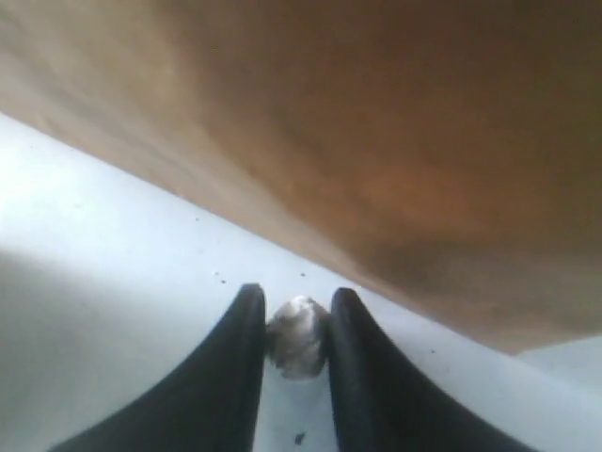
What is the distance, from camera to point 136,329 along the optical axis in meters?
0.130

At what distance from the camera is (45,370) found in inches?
5.00

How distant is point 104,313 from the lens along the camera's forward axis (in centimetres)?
13.2

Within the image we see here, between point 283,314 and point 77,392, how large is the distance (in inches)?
2.56

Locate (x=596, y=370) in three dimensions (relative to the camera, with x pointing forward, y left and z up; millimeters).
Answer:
(121, -77, -43)

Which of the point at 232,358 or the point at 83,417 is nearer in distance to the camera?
the point at 232,358

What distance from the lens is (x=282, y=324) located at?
3.92 inches

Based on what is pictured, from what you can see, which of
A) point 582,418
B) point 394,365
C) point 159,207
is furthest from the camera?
point 159,207

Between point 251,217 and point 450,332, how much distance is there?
0.062 m

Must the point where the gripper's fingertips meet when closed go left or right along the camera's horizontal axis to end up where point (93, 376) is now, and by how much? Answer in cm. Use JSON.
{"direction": "left", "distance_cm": 5.7}

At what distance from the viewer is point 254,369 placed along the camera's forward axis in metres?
0.082

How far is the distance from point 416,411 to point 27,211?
13.0cm

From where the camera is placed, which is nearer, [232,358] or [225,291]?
[232,358]

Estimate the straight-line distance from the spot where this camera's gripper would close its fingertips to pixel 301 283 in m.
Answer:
0.017

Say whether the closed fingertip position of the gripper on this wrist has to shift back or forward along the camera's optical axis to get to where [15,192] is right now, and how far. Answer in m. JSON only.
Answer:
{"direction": "forward", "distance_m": 0.027}

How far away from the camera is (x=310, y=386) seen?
0.122 m

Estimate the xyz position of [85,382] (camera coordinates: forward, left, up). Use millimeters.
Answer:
(125, 58, -47)

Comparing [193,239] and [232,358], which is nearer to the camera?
[232,358]

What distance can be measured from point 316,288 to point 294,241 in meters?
0.016

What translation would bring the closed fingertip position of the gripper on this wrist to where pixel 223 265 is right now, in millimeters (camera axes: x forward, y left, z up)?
(15, 24, 16)

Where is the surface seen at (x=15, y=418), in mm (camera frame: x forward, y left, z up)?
(123, 75, -56)

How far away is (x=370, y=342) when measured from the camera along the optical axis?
0.089 m

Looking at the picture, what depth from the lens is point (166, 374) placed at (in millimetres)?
125

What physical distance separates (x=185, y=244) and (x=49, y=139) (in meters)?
0.062

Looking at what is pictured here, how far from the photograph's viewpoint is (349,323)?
0.096m

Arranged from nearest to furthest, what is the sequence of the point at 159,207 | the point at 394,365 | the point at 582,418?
the point at 394,365, the point at 582,418, the point at 159,207
